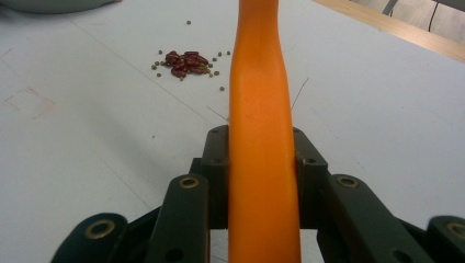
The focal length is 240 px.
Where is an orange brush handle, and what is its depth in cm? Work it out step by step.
Pixel: (261, 110)
Edges: (229, 131), (292, 131)
Span in pixels = 292 − 229 = 63 px
Physical span ≈ 2.3 cm
Distance from the camera = focal length × physical span ÷ span in pixels = 240 × 2.3 ÷ 63 = 8.8 cm
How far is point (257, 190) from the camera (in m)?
0.08
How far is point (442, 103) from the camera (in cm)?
27.5
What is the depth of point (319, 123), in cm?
24.5
